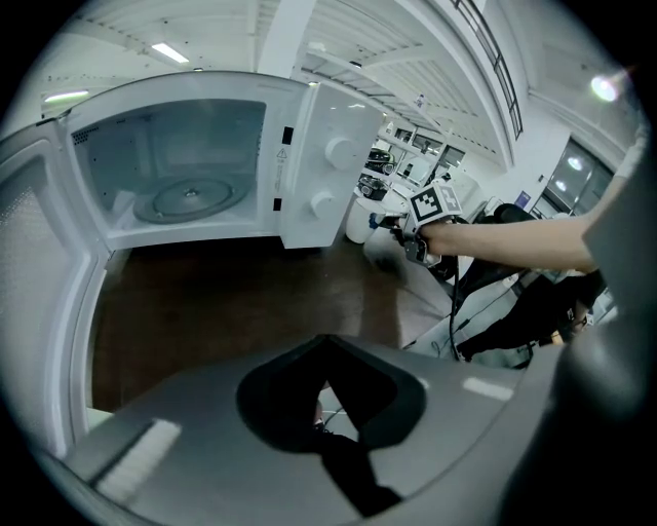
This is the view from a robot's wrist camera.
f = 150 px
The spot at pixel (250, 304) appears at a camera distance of 18.7 cm.
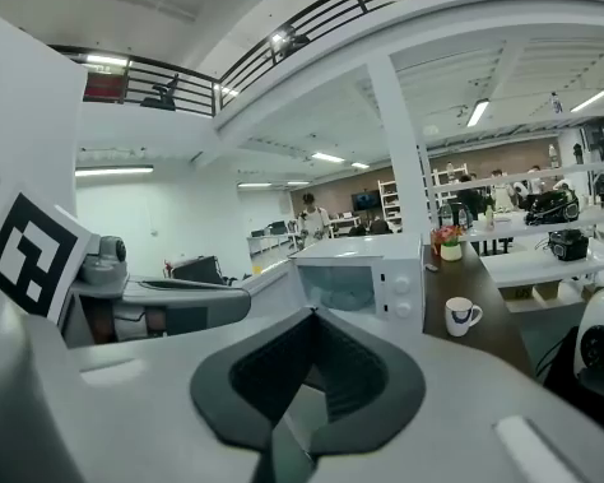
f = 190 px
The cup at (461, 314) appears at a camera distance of 38.5 cm.
